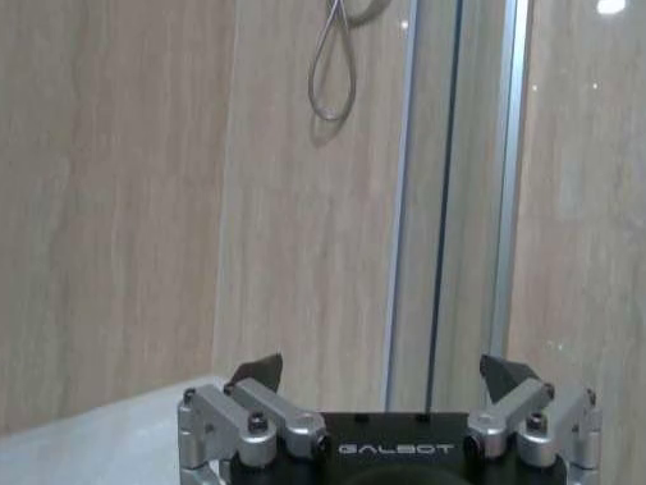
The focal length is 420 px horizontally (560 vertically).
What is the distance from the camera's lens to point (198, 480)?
0.503 ft

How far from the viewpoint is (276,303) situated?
48.48 inches

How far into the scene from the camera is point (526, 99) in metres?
0.873

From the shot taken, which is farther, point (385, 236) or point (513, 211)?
point (385, 236)

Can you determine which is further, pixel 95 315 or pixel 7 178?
pixel 95 315

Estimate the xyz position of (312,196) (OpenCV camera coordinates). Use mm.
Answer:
(-26, -98, 1176)

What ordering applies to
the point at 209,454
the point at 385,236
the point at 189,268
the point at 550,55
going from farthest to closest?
1. the point at 189,268
2. the point at 385,236
3. the point at 550,55
4. the point at 209,454

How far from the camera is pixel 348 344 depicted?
1.101 m

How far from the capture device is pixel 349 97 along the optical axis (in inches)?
44.27

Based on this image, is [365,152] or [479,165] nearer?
[479,165]

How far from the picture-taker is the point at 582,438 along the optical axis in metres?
0.148

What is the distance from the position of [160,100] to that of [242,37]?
1.066 feet

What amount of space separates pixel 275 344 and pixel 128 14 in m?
0.759

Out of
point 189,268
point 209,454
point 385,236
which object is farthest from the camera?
point 189,268

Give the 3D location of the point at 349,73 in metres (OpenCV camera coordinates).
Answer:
(0.075, -0.348, 1.127)

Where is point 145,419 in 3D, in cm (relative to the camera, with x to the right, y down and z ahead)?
(-46.0, 34.4, 112.5)

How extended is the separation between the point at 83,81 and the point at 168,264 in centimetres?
40.7

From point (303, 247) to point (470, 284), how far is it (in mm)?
471

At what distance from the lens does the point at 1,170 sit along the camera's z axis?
913mm

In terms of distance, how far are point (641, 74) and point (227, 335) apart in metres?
1.188

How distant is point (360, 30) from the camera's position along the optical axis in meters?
1.115

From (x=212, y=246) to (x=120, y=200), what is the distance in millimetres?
313

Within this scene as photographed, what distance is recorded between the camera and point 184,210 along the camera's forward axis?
1.246 m
